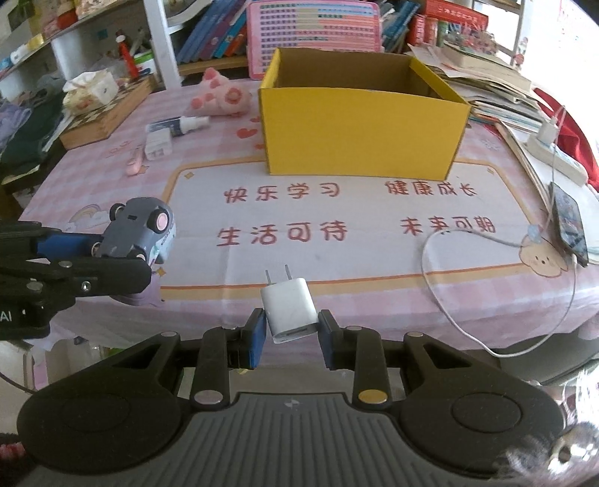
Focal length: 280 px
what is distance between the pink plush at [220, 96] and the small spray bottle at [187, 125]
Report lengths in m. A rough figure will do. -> Approximately 0.07 m
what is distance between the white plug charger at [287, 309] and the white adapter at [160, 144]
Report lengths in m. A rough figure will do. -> Approximately 0.36 m
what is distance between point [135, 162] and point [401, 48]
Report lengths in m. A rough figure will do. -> Approximately 0.71 m
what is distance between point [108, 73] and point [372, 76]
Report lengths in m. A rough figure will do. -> Approximately 0.59 m
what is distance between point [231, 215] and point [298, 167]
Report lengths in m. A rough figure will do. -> Approximately 0.10 m
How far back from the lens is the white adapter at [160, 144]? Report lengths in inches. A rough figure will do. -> Approximately 15 in
